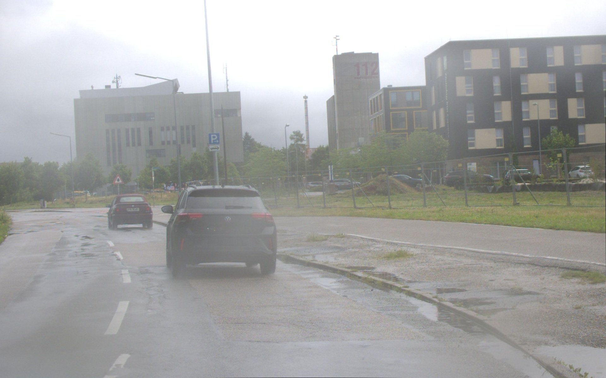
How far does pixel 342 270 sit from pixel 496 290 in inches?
193

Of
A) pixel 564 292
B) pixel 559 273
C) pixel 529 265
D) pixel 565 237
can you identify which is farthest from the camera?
pixel 565 237

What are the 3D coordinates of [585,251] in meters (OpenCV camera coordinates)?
(4.76, 1.10, 18.05)

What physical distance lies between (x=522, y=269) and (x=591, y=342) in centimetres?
733

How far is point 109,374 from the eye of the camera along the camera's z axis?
8604 millimetres

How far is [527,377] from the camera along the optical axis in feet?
27.9

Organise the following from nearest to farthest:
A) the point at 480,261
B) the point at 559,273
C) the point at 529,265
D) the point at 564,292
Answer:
the point at 564,292
the point at 559,273
the point at 529,265
the point at 480,261

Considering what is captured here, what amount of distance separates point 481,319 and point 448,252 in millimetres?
9386

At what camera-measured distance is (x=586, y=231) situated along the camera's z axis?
2235 cm

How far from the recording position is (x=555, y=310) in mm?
12254

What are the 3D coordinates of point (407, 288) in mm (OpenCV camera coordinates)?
(1545, 1492, 15679)

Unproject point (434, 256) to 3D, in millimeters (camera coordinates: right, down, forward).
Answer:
(2556, 1358, 20671)

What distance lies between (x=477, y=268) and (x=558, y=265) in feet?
4.97

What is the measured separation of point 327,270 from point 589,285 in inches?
266

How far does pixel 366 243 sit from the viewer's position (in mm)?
26102

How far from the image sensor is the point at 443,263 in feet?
62.6

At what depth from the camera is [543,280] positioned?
603 inches

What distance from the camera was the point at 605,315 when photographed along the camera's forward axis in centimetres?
1141

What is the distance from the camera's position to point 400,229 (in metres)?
29.5

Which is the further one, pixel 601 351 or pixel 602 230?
pixel 602 230

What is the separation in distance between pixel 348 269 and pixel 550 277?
14.1 feet

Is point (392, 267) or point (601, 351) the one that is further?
point (392, 267)

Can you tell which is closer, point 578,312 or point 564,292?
point 578,312
